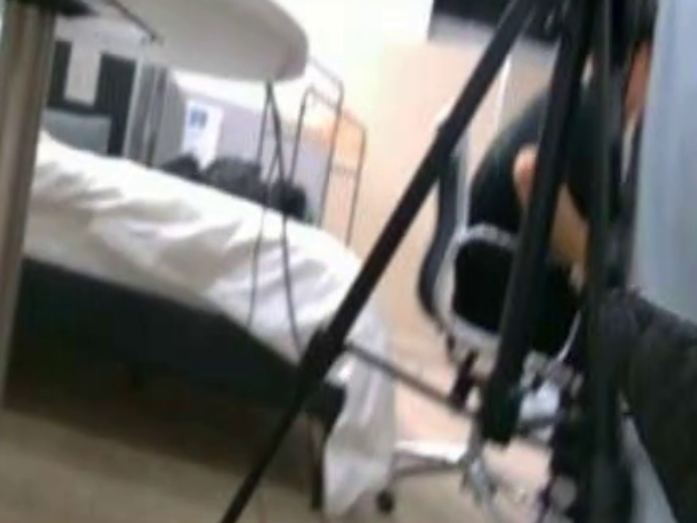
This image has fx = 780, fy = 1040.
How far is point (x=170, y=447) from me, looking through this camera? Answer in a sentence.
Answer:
In camera coordinates, point (x=170, y=447) has a depth of 2.18 m.
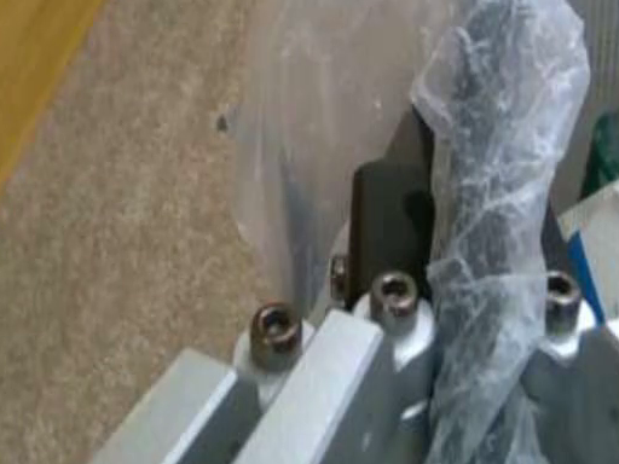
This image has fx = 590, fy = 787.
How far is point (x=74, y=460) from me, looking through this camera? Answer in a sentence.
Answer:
In camera coordinates, point (x=74, y=460) has a depth of 0.39 m.
